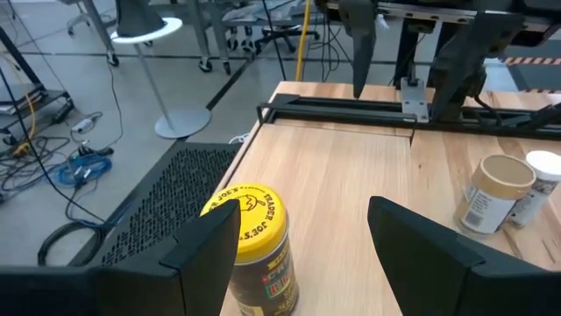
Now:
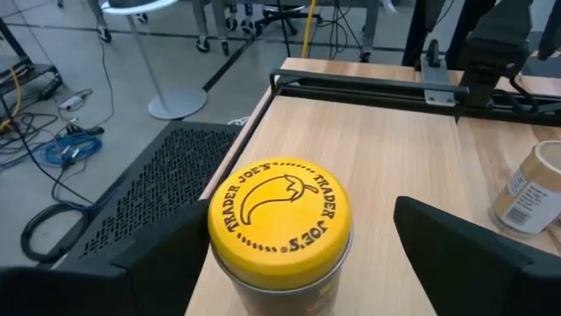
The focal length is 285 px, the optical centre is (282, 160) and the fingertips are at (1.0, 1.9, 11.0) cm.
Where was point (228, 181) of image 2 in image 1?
[212, 199]
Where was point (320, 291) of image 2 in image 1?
[268, 266]
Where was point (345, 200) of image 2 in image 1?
[281, 209]
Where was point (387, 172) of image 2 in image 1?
[349, 186]
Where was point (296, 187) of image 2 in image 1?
[252, 202]
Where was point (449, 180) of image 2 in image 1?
[397, 191]
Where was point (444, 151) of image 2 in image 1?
[398, 167]
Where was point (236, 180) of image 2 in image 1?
[216, 198]
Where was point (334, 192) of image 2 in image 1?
[274, 204]
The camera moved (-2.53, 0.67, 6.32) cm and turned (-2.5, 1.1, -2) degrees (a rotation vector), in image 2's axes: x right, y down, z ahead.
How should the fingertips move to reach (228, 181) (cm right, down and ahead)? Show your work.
Match in image 1: (212, 199)
Lens distortion: small
Corrected for the turn = (212, 199) rotated by (2.5, -1.1, 2) degrees = (205, 184)
Shift in x = 205 - 228 = -23 px
Pixels from centre = 205 - 282 = -77 px
Depth = (focal length × move right - pixels from centre × move ahead) / shift = (285 × (-2.53) - (-77) × 6.32) / (-23) = (-721.05 - (-486.64)) / (-23) = -234.41 / (-23) = 10.2 cm
Right of the camera = (x - centre x) × depth / focal length = (228 - 282) × 10.2 / 285 = -1.9 cm
Down from the camera = (y - centre y) × depth / focal length = (181 - 160) × 10.2 / 285 = 0.8 cm
From the fingertips = (right, down, depth) - fingertips = (-1.9, 0.8, 10.2) - (1.0, 1.9, 11.0) = (-2.9, -1.1, -0.8) cm
Between the fingers? maybe
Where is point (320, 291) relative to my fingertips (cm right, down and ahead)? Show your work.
Match in image 1: (268, 266)
Lens distortion: small
Corrected for the turn = (268, 266) rotated by (2.5, -1.1, 2) degrees = (259, 252)
Shift in x = 259 - 320 = -61 px
Pixels from centre = 259 - 282 = -23 px
Depth = (focal length × move right - pixels from centre × move ahead) / shift = (285 × (-2.53) - (-23) × 6.32) / (-61) = (-721.05 - (-145.36)) / (-61) = -575.69 / (-61) = 9.4 cm
Right of the camera = (x - centre x) × depth / focal length = (320 - 282) × 9.4 / 285 = 1.3 cm
Down from the camera = (y - centre y) × depth / focal length = (291 - 160) × 9.4 / 285 = 4.3 cm
From the fingertips = (right, down, depth) - fingertips = (1.3, 4.3, 9.4) - (1.0, 1.9, 11.0) = (0.3, 2.4, -1.6) cm
Between the fingers? maybe
